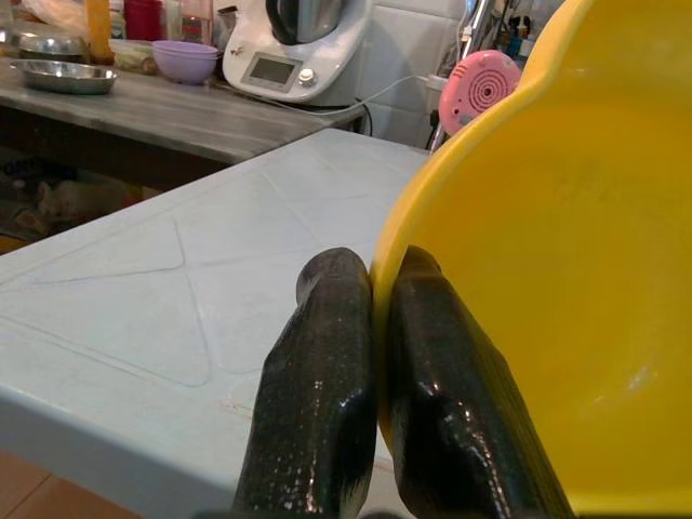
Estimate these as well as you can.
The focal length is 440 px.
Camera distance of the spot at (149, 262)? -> From the viewpoint of this photo, the spot at (149, 262) is 291mm away.
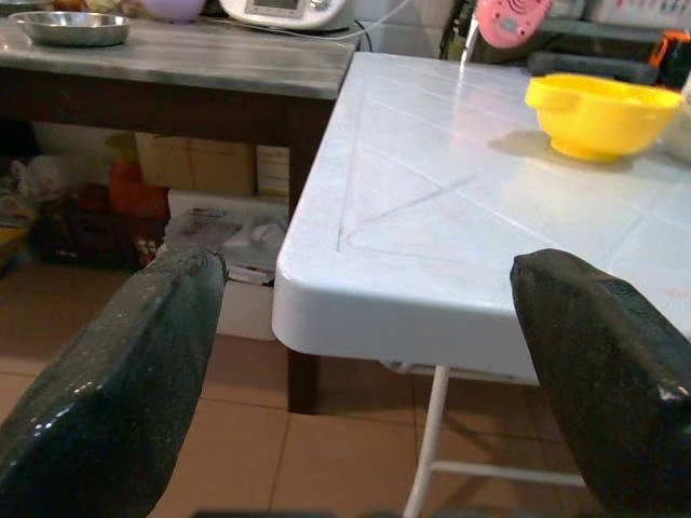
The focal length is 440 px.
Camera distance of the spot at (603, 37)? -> From the viewpoint of this photo, the spot at (603, 37) is 801mm away.
